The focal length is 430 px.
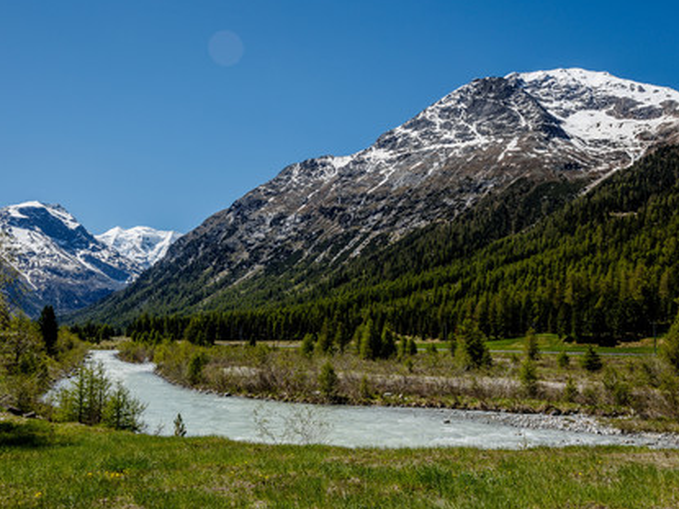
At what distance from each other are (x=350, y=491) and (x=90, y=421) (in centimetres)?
3577

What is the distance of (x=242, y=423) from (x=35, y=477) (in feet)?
107

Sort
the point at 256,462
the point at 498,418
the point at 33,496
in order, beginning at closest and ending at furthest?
1. the point at 33,496
2. the point at 256,462
3. the point at 498,418

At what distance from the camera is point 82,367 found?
133ft

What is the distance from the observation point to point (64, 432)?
2736cm

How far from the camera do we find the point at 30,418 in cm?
3427

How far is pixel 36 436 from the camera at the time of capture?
25.0 m

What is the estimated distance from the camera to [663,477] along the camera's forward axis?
15.5m

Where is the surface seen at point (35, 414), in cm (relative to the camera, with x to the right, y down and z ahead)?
(-2612, 1402, 3707)

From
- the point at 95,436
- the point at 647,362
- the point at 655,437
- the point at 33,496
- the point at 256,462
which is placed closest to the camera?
the point at 33,496

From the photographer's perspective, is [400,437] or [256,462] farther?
[400,437]

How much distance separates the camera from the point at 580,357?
75.4 m

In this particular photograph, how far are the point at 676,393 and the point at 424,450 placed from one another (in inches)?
1472

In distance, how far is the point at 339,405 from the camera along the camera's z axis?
2383 inches

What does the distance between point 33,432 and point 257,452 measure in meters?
14.7

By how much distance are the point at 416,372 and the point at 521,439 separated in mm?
34823

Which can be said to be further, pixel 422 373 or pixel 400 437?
pixel 422 373

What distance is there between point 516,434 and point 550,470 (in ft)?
83.1

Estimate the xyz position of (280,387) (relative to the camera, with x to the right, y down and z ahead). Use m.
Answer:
(-9.22, 21.48, 67.50)

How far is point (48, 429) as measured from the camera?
2786 cm

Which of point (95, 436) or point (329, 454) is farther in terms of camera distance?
point (95, 436)

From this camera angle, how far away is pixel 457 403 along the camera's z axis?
5627 centimetres

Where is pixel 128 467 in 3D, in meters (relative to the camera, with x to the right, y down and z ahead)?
(-8.92, 9.12, 17.99)
